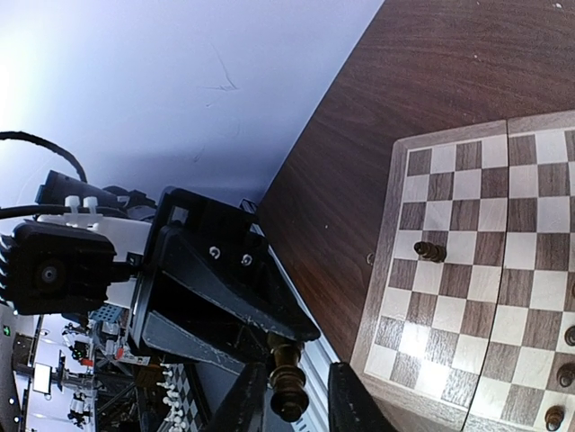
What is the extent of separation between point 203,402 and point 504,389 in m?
0.57

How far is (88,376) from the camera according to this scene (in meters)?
2.46

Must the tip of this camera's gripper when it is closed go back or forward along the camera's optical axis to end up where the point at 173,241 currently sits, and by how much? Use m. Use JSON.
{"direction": "forward", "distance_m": 0.043}

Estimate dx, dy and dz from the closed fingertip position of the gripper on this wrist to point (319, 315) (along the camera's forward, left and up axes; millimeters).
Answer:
(302, -32, -84)

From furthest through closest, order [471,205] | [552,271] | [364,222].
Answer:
[364,222] > [471,205] > [552,271]

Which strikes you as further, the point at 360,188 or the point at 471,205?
the point at 360,188

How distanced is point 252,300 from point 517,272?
0.700ft

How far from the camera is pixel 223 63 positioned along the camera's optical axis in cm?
51.6

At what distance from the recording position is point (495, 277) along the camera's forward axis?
0.21 m

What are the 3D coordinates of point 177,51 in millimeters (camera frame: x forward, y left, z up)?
(472, 211, 288)

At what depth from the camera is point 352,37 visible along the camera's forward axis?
0.56 m

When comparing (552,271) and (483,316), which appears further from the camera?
(483,316)

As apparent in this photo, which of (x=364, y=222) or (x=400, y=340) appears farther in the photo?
(x=364, y=222)

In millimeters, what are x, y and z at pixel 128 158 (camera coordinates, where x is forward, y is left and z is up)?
(550, 334, 107)

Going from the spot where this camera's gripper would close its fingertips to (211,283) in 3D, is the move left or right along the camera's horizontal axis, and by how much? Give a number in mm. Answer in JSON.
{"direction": "left", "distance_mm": 37}

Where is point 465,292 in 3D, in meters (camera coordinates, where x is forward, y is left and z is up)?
(0.231, -0.149, -0.070)

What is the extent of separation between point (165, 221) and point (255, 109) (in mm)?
478

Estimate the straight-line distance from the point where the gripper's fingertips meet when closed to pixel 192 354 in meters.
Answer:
0.06

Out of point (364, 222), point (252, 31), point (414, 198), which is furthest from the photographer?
point (252, 31)

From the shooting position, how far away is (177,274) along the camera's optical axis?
0.13m

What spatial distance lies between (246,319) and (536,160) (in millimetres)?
264

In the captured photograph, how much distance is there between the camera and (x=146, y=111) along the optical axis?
1.677ft

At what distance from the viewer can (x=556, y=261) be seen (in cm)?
17.4

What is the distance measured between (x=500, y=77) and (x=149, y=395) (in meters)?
3.56

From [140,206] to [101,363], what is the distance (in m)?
3.53

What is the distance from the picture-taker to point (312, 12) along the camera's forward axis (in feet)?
1.70

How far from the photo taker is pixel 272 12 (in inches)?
19.54
